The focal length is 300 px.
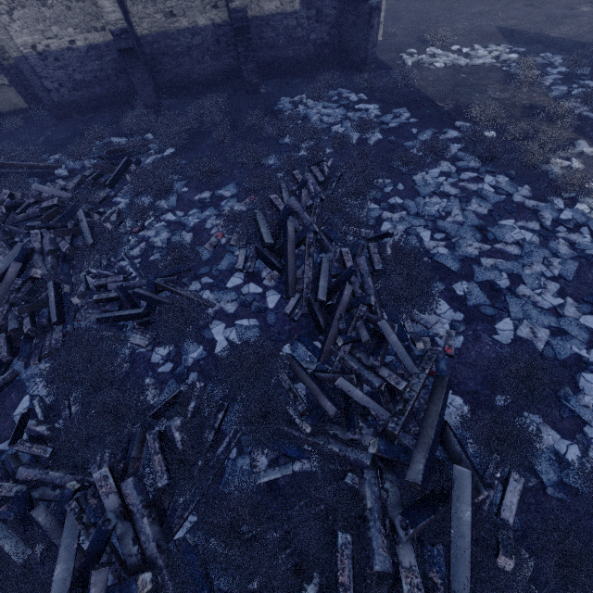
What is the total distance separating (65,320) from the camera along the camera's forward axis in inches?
258

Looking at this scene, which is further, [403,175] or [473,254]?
[403,175]

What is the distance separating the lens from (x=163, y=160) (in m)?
10.4

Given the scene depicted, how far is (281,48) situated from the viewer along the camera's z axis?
1277 centimetres

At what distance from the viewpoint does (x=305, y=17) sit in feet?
39.8

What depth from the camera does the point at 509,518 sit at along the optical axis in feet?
13.1

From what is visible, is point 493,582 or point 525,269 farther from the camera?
point 525,269

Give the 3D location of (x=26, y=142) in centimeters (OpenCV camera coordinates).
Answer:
(-1108, -633, 1216)

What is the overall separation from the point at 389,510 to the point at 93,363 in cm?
586

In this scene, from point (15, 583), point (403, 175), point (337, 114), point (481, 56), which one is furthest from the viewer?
point (481, 56)

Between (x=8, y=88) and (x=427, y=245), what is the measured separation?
59.9 feet

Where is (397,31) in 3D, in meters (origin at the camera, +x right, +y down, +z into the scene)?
(5.34, -14.04, 15.74)

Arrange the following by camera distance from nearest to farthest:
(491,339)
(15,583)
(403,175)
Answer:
(15,583) < (491,339) < (403,175)

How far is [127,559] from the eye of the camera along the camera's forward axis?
3988mm

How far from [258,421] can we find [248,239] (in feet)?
14.7

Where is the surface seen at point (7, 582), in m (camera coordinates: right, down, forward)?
(-3.85, 3.81, 3.96)

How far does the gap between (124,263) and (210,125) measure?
7.01 meters

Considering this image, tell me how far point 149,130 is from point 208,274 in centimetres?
850

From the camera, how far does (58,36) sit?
36.3ft

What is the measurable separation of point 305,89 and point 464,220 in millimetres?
8510

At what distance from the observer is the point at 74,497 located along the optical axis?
173 inches

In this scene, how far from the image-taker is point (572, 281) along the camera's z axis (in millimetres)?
6180

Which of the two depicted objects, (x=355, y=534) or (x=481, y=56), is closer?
(x=355, y=534)
